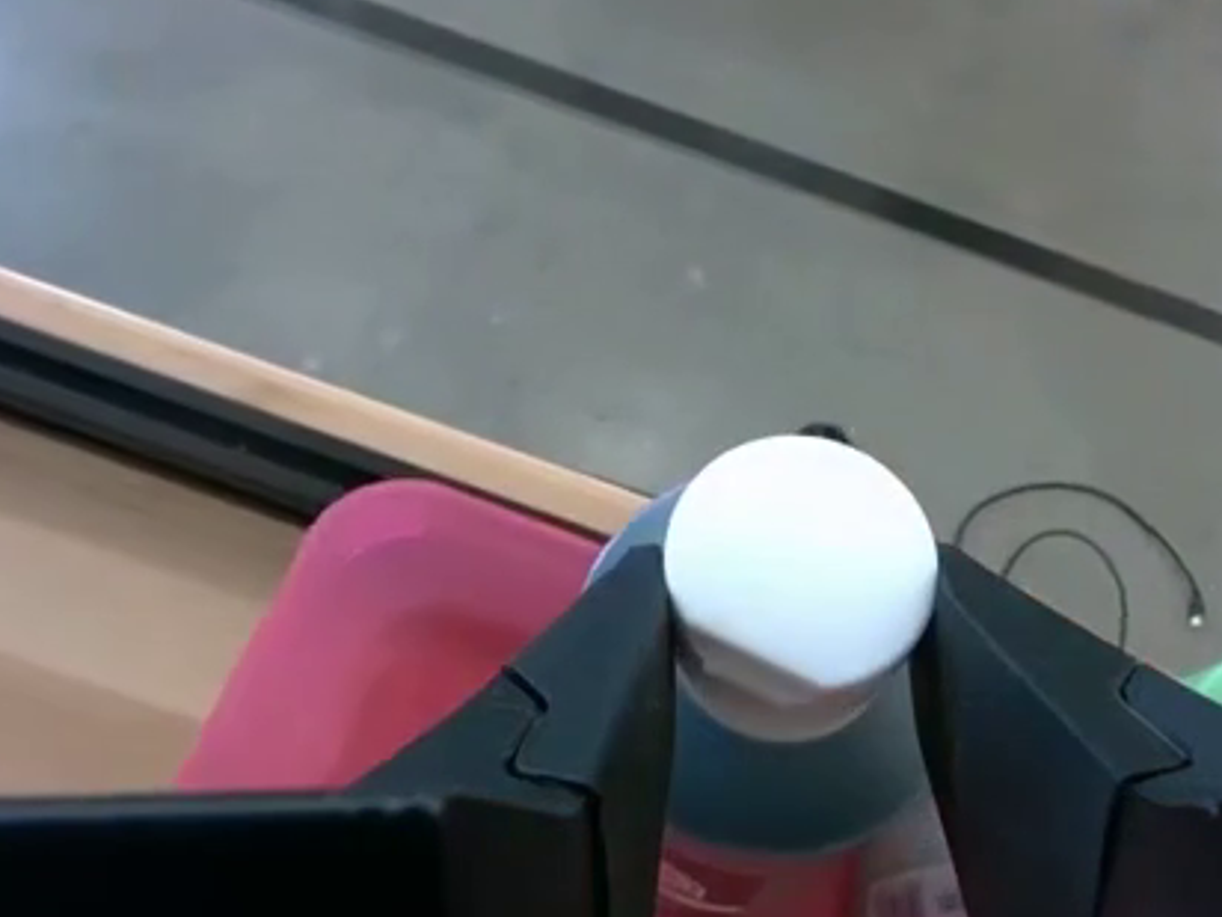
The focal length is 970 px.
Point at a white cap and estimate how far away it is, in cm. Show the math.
Location: (799, 538)
Endpoints: (800, 437), (800, 737)
Apparent size = 737 − 437 = 300 px
Physical size ≈ 2.9 cm
Depth = focal length × physical size / apparent size = 970 × 2.9 / 300 = 9.4 cm
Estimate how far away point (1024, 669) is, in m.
0.074
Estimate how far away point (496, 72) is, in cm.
154.0
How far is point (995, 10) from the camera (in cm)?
190.6
